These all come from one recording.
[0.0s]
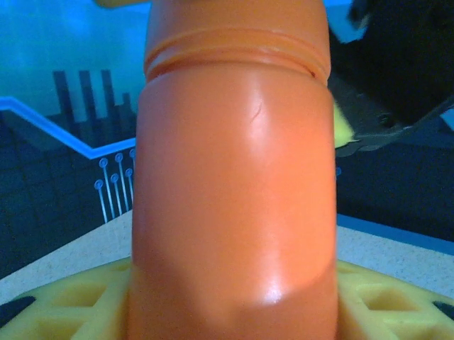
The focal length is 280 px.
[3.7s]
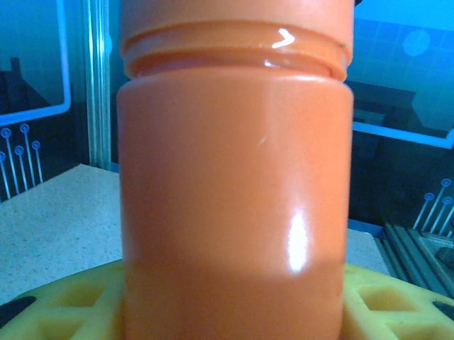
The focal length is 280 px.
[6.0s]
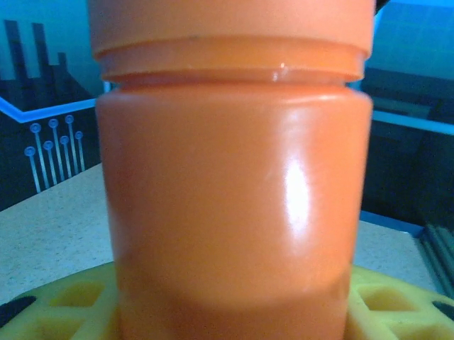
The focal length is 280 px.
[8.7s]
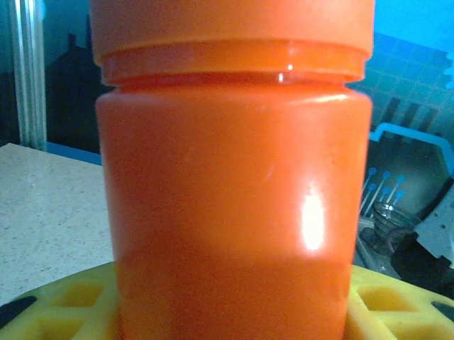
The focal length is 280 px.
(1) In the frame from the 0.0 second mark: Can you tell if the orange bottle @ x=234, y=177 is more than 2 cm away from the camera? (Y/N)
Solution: Y
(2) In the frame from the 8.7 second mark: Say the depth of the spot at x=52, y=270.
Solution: 36.0 cm
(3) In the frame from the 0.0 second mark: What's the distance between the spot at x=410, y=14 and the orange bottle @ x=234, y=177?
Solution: 8.0 cm
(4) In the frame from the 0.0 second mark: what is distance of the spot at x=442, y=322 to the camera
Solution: 5.3 cm
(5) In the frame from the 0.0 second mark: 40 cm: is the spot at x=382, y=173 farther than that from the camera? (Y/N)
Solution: Y
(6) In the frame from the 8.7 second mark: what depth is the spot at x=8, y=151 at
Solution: 58.2 cm
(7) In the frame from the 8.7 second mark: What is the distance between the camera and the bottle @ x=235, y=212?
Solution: 4.7 cm
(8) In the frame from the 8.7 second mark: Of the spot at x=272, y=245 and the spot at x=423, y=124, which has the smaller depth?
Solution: the spot at x=272, y=245
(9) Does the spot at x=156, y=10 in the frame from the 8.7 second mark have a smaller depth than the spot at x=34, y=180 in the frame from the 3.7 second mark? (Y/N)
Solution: Y
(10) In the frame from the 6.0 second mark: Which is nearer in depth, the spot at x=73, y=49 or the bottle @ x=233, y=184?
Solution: the bottle @ x=233, y=184
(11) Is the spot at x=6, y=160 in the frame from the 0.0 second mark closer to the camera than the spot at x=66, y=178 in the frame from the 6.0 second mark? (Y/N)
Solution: Y
